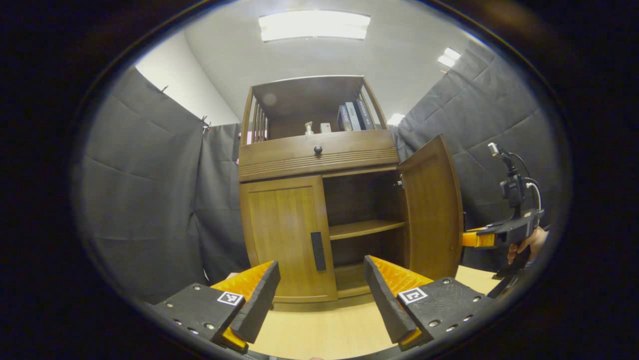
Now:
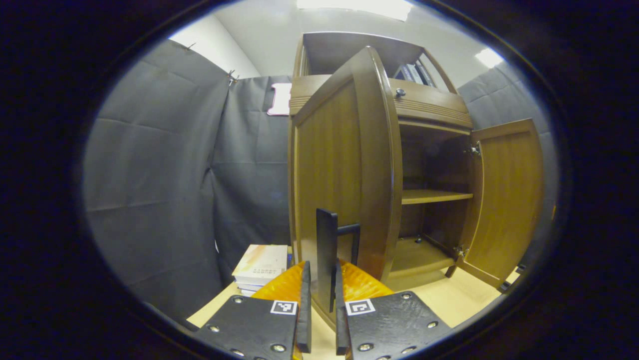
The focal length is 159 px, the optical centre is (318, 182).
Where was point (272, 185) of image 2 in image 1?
hidden
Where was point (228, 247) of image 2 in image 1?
[216, 277]
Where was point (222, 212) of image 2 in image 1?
[207, 250]
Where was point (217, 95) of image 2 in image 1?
[193, 143]
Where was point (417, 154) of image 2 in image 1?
[364, 189]
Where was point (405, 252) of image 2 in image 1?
[359, 277]
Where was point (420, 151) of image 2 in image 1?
[366, 186]
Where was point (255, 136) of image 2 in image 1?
[228, 184]
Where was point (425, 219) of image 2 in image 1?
[382, 246]
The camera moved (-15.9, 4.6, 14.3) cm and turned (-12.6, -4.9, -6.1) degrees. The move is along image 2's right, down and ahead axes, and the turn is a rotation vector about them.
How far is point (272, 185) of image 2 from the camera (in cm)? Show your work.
In image 1: hidden, so can't triangulate
Estimated depth ≈ 95.2 cm
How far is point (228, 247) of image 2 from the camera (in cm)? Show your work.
In image 1: (216, 277)
Lens distortion: too large to triangulate
Estimated depth ≈ 86.5 cm
